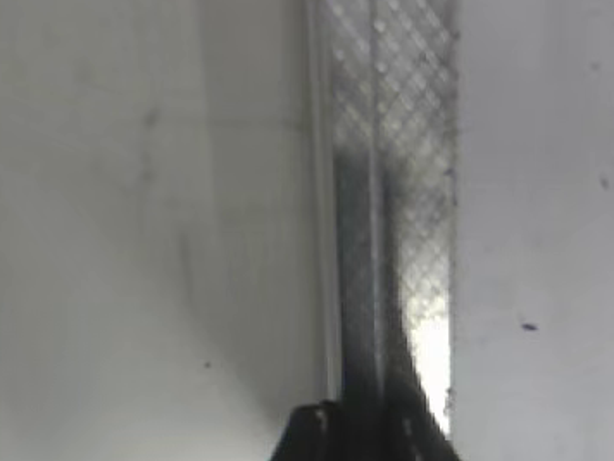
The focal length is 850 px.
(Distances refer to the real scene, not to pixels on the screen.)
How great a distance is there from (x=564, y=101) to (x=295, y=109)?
0.114 feet

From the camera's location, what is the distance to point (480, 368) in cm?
12.0

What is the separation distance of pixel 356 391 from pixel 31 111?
54mm

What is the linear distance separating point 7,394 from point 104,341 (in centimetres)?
1.5

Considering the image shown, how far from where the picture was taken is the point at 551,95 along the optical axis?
108 mm

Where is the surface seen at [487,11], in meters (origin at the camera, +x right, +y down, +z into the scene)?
(0.022, -0.027, 0.103)

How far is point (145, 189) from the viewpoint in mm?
107

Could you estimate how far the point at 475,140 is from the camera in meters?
0.108

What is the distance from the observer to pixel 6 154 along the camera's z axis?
10.4 cm

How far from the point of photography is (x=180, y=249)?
110 millimetres

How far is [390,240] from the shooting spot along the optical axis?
11.0 centimetres

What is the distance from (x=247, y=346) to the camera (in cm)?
11.6

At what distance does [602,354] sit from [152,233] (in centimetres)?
6.7

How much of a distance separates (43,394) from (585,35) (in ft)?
0.276

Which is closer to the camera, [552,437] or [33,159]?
[33,159]

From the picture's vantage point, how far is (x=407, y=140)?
10.6cm

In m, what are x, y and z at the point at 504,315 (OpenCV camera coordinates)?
(0.028, 0.012, 0.118)

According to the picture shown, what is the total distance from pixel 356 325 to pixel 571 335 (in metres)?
0.033

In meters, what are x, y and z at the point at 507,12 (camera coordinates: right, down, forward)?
(0.025, -0.027, 0.104)
